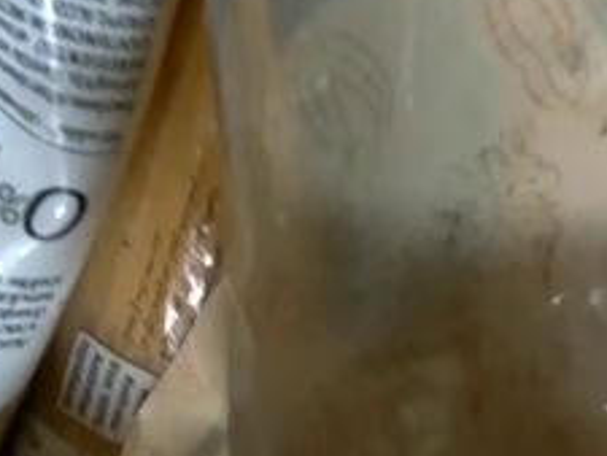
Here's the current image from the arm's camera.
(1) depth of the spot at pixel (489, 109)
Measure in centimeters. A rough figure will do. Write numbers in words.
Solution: Six centimetres.
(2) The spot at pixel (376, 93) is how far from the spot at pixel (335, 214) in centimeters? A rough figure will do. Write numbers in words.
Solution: One centimetre.
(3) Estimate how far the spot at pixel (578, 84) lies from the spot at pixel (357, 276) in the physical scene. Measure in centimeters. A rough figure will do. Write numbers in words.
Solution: Two centimetres.
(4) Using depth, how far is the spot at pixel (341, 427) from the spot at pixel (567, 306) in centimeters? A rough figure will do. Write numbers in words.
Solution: Two centimetres.
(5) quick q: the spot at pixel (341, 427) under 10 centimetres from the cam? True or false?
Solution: True.
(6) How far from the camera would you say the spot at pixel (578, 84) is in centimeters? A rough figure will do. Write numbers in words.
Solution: Six centimetres.
